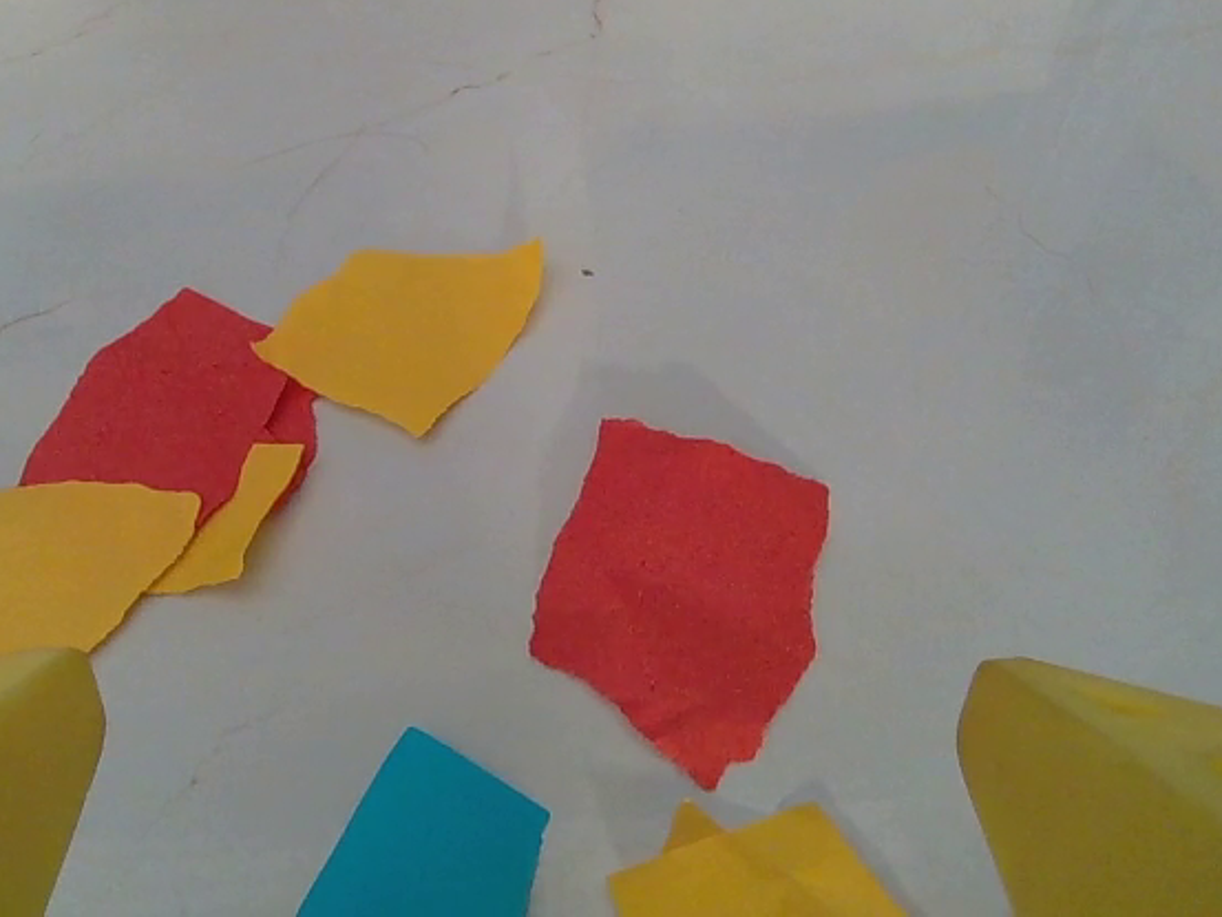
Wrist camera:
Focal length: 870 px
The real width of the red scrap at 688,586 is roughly 5.5 centimetres.
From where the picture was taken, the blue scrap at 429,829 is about 15.2 centimetres away.
